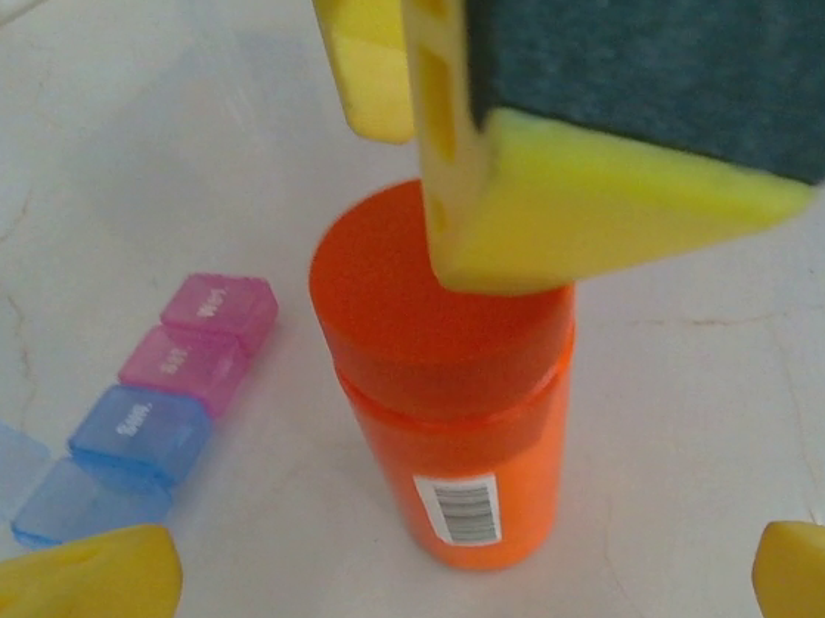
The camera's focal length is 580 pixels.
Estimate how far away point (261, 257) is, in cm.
27.8
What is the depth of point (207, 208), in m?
0.307
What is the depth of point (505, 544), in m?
0.161
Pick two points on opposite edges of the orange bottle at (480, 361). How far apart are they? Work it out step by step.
Real size ~ 4.8 cm
Edges: (357, 419), (573, 319)
Size in the image = sqrt((573 - 357)**2 + (419 - 319)**2) = 238 px
